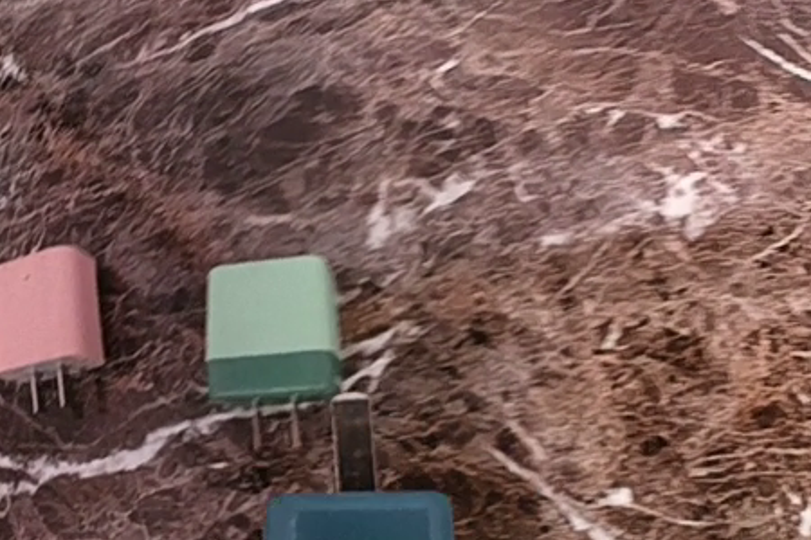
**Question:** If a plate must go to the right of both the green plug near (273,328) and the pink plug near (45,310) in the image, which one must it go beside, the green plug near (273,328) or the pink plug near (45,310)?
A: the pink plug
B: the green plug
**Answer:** B: the green plug

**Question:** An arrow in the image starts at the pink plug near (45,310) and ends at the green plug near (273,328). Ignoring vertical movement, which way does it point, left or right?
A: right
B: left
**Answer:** A: right

